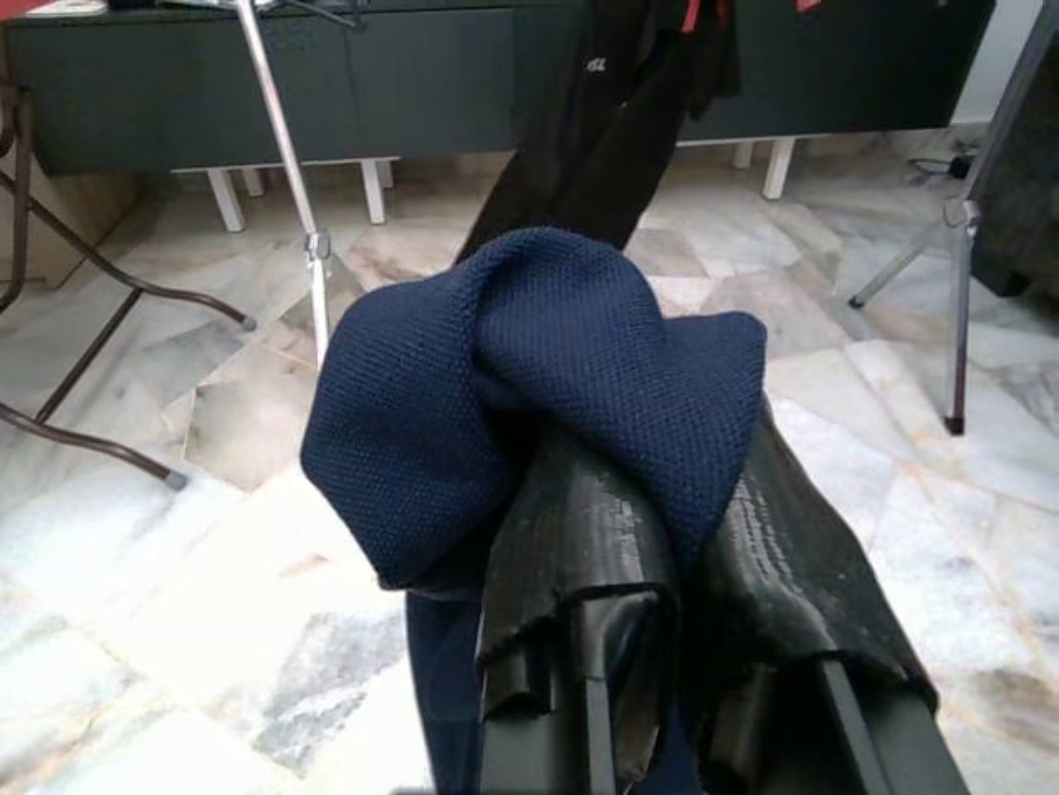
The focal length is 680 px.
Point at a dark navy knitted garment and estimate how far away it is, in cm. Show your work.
Position in the image: (546, 327)
Edges: (310, 419), (759, 388)
Span in the image = √((759 − 310)² + (419 − 388)²) = 450 px
Actual span ≈ 5.5 cm
Depth = focal length × actual span / span in the image = 680 × 5.5 / 450 = 8.3 cm
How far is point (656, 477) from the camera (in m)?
0.062
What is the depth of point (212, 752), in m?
0.780
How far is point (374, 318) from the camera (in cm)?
8.7
